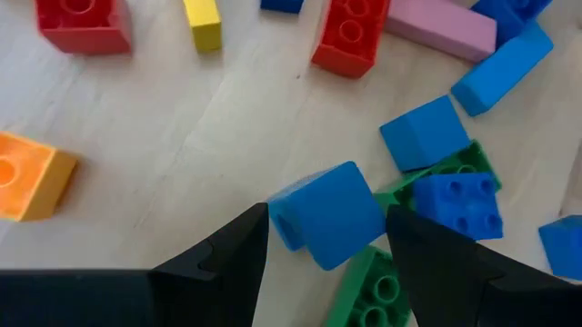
Q: Are both of these false from the camera's view: 'the blue cube seen at x=456, y=201 is left of the gripper' and 'the gripper is right of the blue cube seen at x=456, y=201'?
A: yes
Q: Would you need to subtract from the blue cube seen at x=456, y=201's x-coordinate to reach the centre's x?
A: yes
Q: Moving your eyes upward from the bottom of the picture, which do you hit first: the blue block seen at x=425, y=136 or the blue cube seen at x=456, y=201?
A: the blue cube
Q: Scanning the photo bottom row first and moving up, which gets encountered earlier, the blue cube seen at x=456, y=201 or the blue block seen at x=425, y=136?
A: the blue cube
